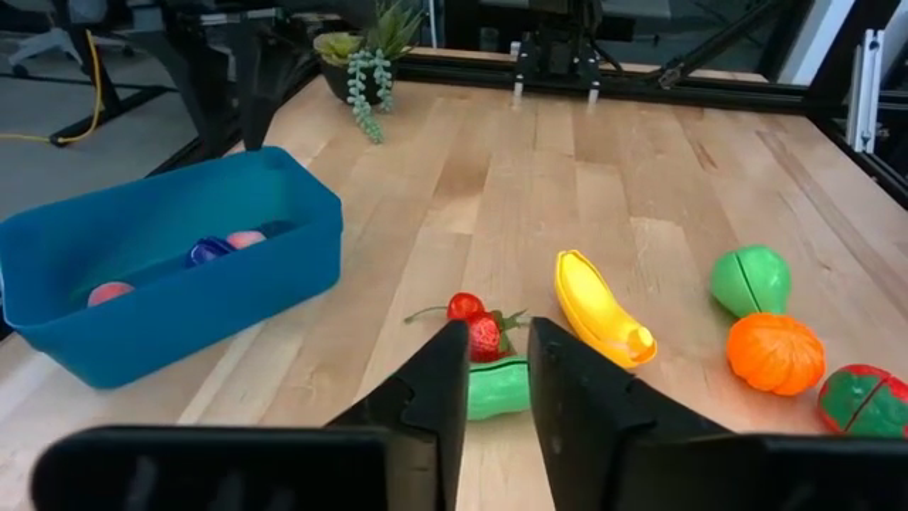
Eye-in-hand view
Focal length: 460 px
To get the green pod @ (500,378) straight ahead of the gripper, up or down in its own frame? down
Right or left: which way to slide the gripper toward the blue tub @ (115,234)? left
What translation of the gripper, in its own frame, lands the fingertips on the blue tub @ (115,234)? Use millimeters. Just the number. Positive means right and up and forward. [-264, -42, 225]
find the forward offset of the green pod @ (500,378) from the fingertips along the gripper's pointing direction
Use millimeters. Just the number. 116
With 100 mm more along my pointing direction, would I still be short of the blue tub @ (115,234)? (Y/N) Y
